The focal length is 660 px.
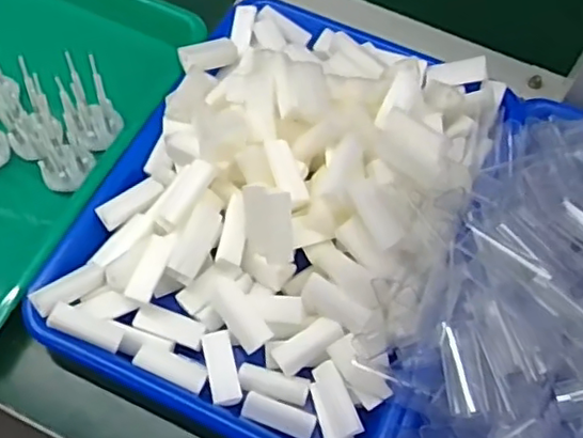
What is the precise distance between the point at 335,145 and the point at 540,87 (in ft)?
0.749

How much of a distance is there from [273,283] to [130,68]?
0.795 feet

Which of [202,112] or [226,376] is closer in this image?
[226,376]

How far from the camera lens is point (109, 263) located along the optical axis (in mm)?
429

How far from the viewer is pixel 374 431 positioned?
0.394 m

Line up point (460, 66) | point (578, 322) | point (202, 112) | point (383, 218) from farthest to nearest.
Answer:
point (460, 66)
point (202, 112)
point (383, 218)
point (578, 322)

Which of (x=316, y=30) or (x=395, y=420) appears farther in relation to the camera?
(x=316, y=30)

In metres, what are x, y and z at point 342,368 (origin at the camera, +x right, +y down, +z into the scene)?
(0.031, 0.091, 0.399)

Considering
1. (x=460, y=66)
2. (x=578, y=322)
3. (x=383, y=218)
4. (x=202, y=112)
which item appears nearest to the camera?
(x=578, y=322)

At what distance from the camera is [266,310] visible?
422 millimetres

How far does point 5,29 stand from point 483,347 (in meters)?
0.498

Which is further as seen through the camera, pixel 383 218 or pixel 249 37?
pixel 249 37

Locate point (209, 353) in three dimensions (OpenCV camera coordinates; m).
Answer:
(-0.052, 0.085, 0.414)

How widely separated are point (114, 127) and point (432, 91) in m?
0.237

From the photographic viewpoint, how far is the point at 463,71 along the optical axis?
51.5 centimetres

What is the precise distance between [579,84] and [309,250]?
260 mm

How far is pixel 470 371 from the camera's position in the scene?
0.389 m

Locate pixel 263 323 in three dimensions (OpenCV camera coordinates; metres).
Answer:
(-0.018, 0.067, 0.420)

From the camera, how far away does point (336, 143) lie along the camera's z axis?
0.436m

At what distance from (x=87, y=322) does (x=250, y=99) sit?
18.1 cm

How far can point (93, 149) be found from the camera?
500mm

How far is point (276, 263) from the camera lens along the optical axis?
434 millimetres

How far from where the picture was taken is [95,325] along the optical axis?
0.420 m
